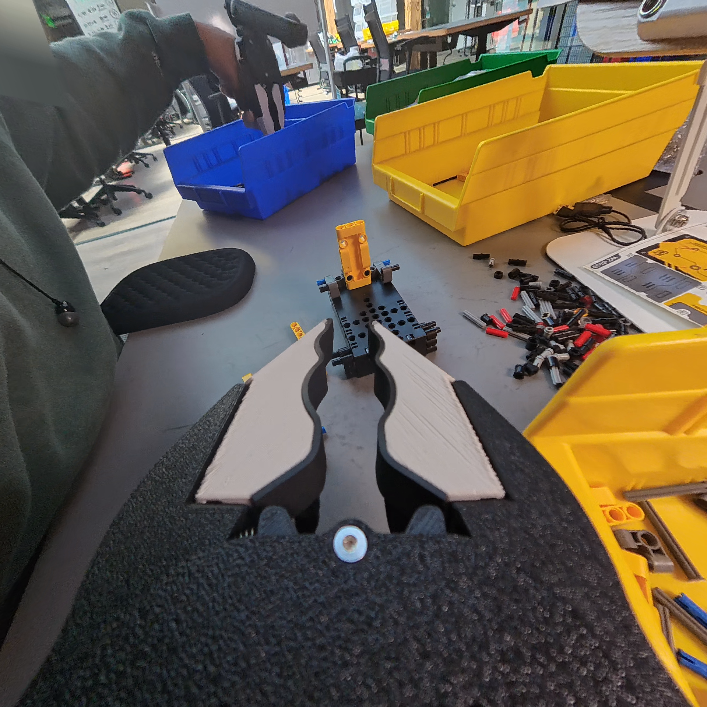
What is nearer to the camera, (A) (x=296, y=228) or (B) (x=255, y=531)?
(B) (x=255, y=531)

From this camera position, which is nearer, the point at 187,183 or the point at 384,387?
the point at 384,387

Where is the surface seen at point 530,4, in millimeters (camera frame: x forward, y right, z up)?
(3984, 2372, 4691)

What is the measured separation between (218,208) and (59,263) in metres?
0.312

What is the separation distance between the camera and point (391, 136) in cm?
40.7

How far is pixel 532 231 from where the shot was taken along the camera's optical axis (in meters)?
0.329

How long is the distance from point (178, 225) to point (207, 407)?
0.451 m

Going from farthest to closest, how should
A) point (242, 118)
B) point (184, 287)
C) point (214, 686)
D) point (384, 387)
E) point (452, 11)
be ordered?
point (452, 11)
point (242, 118)
point (184, 287)
point (384, 387)
point (214, 686)

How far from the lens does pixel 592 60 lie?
3.528 meters

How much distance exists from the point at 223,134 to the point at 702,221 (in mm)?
698

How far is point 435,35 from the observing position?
8.145ft

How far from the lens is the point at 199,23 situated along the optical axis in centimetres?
43.0

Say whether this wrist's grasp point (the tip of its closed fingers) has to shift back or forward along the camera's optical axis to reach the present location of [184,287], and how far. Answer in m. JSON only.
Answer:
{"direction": "forward", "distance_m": 0.184}

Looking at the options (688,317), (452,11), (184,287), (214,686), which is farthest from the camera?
(452,11)

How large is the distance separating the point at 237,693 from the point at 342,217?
0.474m

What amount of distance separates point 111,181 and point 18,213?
493.7cm

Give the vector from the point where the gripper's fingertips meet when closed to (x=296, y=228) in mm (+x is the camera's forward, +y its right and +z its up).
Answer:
(290, -85, 172)

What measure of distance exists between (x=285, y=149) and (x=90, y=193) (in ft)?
14.626

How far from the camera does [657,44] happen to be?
7.09 inches

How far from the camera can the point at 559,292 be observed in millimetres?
255

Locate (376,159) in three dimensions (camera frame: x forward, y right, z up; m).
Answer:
(0.417, 0.033, 0.273)

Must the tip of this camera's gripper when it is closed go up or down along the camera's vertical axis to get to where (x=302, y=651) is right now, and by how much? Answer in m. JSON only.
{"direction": "down", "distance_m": 0.055}

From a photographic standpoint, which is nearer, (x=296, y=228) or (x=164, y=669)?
(x=164, y=669)

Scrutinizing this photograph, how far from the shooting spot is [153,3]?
1.579 m

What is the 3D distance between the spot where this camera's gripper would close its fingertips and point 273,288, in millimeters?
218

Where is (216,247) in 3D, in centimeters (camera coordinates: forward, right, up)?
(44.4, -20.5, 15.9)

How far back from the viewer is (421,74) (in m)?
0.628
